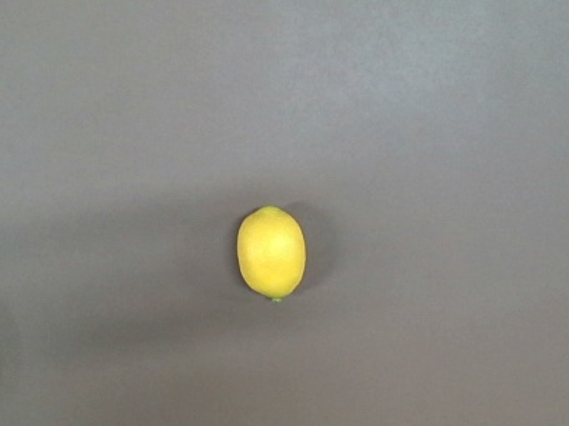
**Question:** Tell me the distance from the camera to the lemon. Reply in plain English.
**Answer:** Approximately 0.505 m.

**Question:** Is the lemon small enough across to fit a 0.05 m opening? Reply YES or NO.
**Answer:** NO

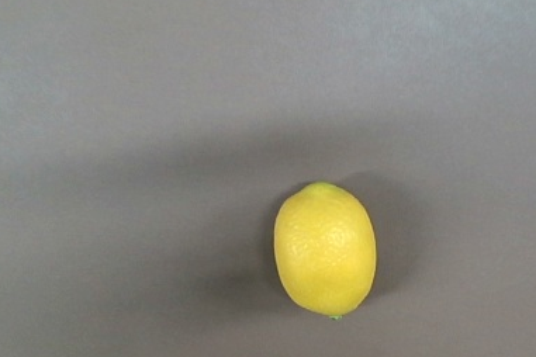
**Question:** Tell me the distance from the camera to the lemon. Reply in plain English.
**Answer:** Approximately 0.332 m.

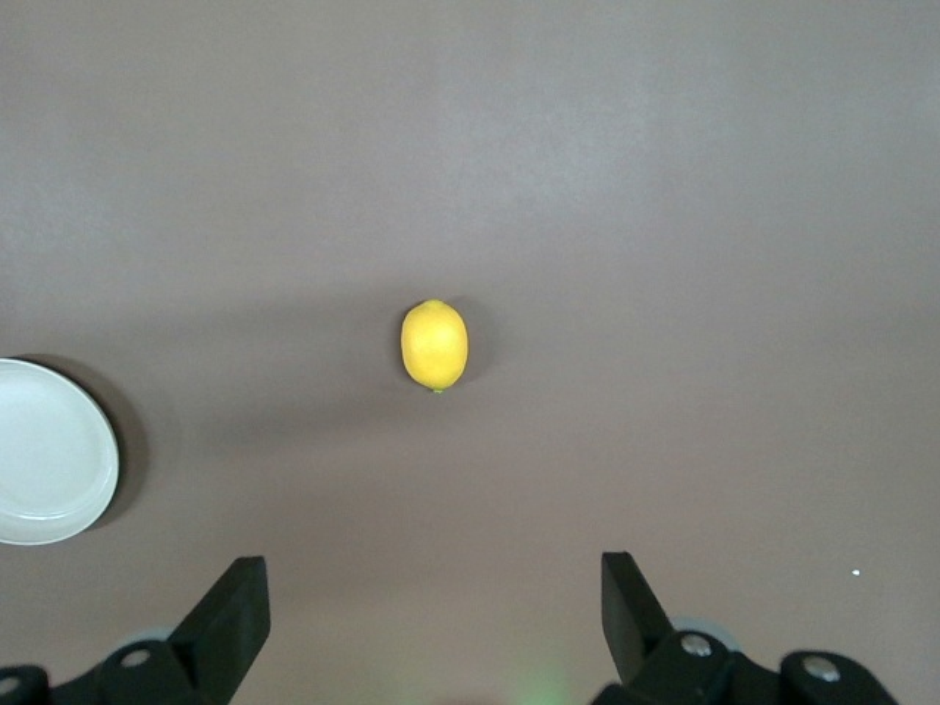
**Question:** Tell me the distance from the camera to the lemon. Reply in plain English.
**Answer:** Approximately 0.534 m.

